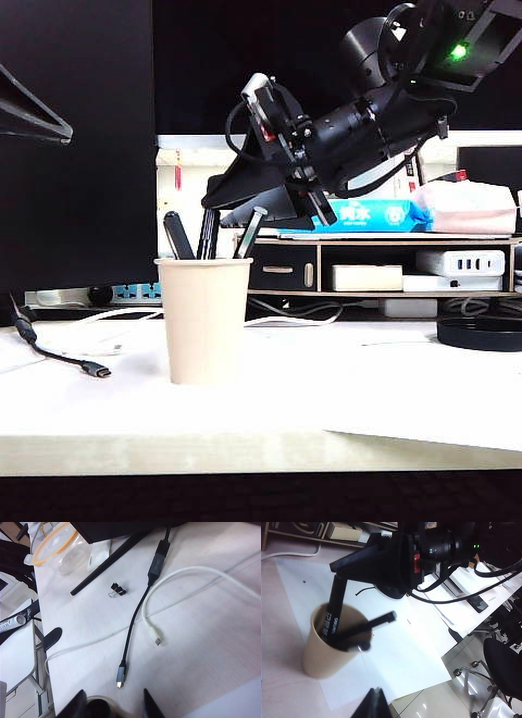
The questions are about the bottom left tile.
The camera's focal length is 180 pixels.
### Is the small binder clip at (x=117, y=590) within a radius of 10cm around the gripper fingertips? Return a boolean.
False

